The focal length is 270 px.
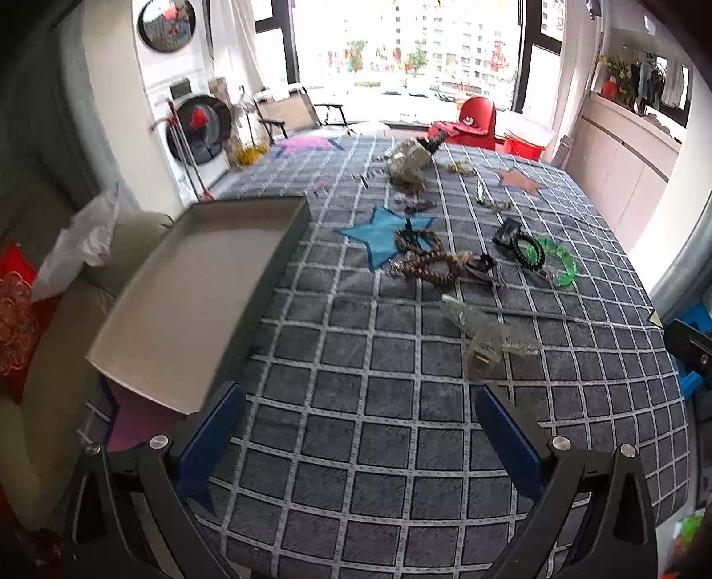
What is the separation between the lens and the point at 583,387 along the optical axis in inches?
7.68

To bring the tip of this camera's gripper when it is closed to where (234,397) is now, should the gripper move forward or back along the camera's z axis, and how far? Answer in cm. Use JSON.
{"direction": "back", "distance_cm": 3.5}

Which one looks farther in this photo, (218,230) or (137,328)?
(218,230)

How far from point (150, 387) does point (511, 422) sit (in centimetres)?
29.7

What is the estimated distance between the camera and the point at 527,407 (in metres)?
0.193

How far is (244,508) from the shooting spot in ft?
0.498

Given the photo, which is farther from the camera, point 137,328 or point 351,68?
point 351,68

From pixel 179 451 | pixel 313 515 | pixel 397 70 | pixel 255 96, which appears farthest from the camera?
pixel 397 70

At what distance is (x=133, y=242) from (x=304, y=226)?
0.462 meters

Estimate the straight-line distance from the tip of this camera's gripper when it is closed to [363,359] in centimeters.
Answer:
10.2

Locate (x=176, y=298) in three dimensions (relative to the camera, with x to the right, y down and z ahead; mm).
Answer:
(-219, -9, 280)

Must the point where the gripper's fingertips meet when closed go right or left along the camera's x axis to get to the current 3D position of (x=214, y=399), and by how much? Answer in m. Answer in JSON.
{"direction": "left", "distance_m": 0.053}

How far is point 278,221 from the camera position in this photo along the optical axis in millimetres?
352

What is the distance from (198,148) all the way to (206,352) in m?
1.802

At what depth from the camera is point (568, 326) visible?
239mm

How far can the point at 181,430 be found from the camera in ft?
0.225

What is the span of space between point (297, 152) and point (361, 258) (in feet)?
1.302

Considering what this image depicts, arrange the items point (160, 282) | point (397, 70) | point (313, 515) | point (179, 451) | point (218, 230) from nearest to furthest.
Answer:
point (179, 451)
point (313, 515)
point (160, 282)
point (218, 230)
point (397, 70)

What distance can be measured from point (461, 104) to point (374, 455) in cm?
230.0

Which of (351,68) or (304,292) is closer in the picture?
(304,292)

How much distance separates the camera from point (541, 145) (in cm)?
134.3

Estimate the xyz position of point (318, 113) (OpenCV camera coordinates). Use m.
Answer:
(-0.278, -1.327, 1.555)

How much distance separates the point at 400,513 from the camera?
15.2 centimetres

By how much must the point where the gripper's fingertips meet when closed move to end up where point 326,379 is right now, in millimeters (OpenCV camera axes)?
(-26, 27, 91)

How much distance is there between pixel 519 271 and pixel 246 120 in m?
2.121

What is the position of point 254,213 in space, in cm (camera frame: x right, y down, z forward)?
(-14.8, -13.0, 35.6)

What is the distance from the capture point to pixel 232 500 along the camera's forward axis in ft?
0.509
